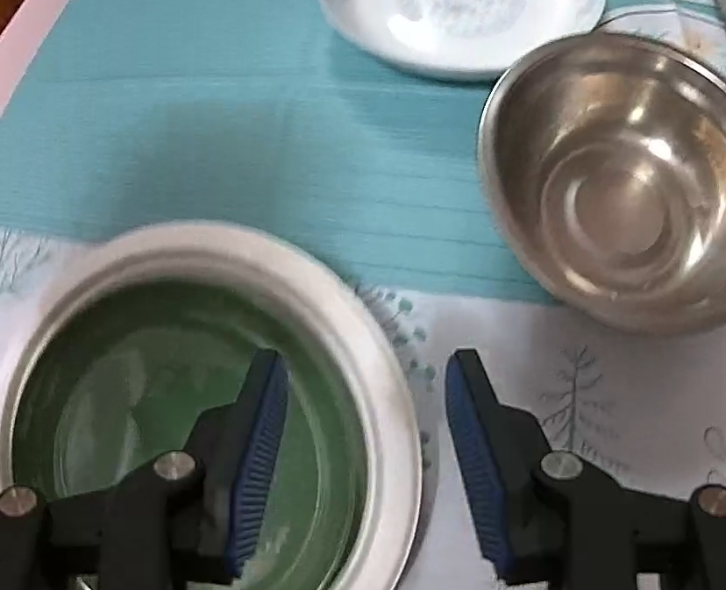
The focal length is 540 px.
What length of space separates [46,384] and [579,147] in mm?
296

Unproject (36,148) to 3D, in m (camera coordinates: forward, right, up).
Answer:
(0.312, -0.228, 0.094)

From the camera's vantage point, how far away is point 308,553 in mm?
205

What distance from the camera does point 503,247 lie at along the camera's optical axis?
0.246 metres

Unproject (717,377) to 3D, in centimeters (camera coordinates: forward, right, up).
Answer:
(21.0, 16.5, -4.4)

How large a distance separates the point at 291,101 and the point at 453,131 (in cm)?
9.5

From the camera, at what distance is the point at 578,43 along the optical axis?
219 millimetres

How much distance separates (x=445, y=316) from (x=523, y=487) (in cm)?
16.4

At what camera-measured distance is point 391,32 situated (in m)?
0.289

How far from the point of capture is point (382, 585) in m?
0.195

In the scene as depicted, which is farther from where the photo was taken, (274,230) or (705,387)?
(274,230)

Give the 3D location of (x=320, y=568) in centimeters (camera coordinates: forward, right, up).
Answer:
(20.1, -1.7, -11.4)

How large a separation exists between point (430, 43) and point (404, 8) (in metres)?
0.035

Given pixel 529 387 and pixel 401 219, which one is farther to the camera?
pixel 401 219

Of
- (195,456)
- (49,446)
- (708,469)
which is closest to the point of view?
(195,456)

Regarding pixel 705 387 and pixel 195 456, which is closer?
pixel 195 456

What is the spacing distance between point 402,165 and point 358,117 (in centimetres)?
4.0

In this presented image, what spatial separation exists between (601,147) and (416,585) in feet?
0.735

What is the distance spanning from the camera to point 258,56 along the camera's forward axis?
306mm

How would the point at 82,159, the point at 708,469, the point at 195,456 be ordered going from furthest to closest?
the point at 82,159, the point at 708,469, the point at 195,456

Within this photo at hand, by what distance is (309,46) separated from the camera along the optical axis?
0.302 metres

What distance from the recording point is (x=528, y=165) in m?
0.234

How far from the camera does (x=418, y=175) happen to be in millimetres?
264
